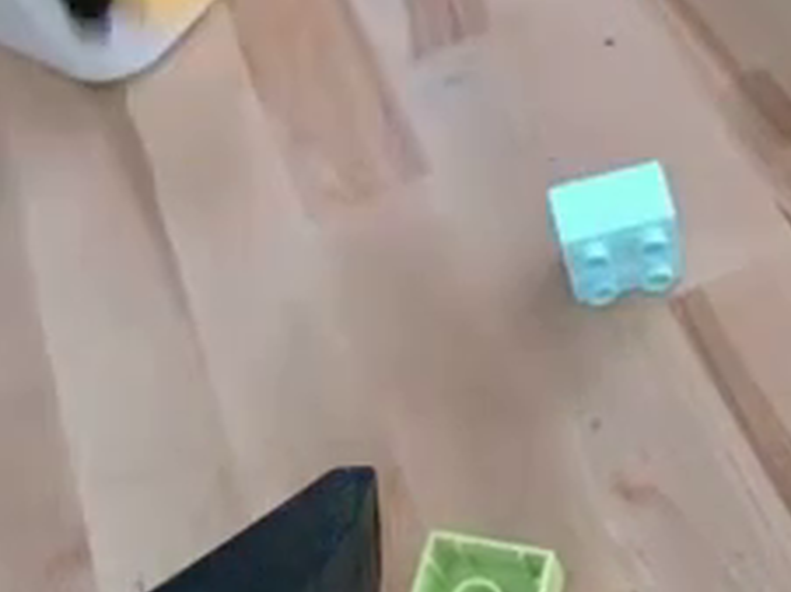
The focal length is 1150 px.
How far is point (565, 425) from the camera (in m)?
0.314
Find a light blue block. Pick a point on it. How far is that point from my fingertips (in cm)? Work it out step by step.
Where the fingertips would meet: pixel (649, 527), depth ≈ 10.9 cm
Light blue block: pixel (621, 250), depth ≈ 31.2 cm
Forward = object depth − fingertip depth = 31.2 − 10.9 = 20.3 cm
Right of the fingertips ≈ 1.2 cm
Down from the fingertips ≈ -4.1 cm
Distance = √(forward² + right² + down²) = √(20.3² + 1.2² + (-4.1)²) = 20.7 cm
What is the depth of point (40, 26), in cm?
38.9
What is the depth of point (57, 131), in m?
0.407
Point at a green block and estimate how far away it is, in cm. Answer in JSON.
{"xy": [488, 583], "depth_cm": 27.2}
